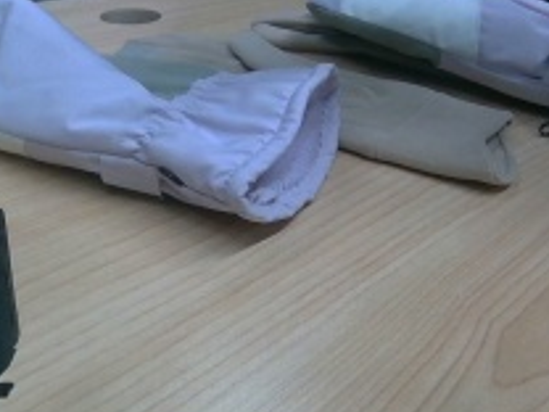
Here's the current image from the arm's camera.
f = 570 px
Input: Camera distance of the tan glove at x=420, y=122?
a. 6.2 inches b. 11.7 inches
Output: b. 11.7 inches
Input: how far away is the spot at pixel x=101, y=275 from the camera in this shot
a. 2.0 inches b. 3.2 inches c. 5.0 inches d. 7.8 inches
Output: d. 7.8 inches
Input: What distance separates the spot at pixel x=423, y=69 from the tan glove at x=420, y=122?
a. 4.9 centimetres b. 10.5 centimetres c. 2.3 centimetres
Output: b. 10.5 centimetres
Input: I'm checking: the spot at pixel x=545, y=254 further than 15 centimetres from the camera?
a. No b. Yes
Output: b. Yes
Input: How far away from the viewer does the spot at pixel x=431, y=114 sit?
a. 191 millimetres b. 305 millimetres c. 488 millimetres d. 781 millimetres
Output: b. 305 millimetres
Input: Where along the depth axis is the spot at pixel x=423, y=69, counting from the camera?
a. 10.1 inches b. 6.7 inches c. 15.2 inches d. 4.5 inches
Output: c. 15.2 inches
